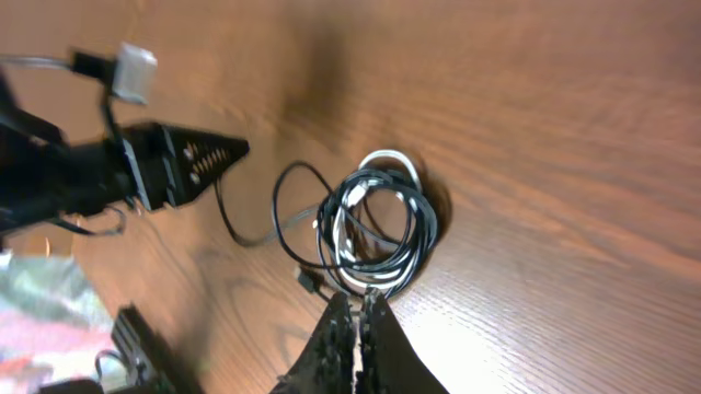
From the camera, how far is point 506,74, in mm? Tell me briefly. The z-distance from the camera to point 506,74 is 298 mm.
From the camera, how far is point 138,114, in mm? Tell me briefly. The z-distance from the camera to point 138,114 is 718 mm.
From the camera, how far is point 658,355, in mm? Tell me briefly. The z-distance from the camera to point 658,355 is 222 mm.
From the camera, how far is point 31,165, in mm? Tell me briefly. The z-distance from the camera to point 31,165 is 255 mm.
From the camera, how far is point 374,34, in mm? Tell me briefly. The z-distance from the camera to point 374,34 is 385 mm.
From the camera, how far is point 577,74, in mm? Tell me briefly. The z-distance from the camera to point 577,74 is 267 mm.
